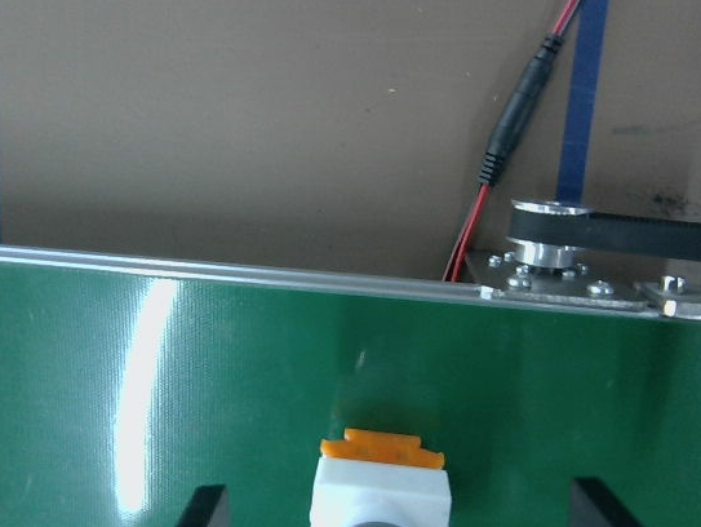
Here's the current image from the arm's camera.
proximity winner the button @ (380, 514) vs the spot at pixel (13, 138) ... The button @ (380, 514)
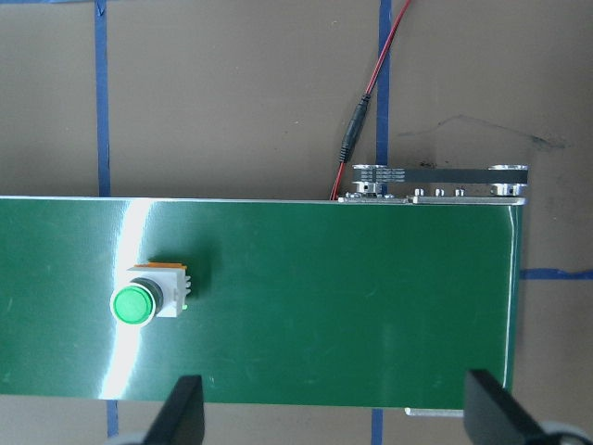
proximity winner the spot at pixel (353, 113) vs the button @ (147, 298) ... The button @ (147, 298)
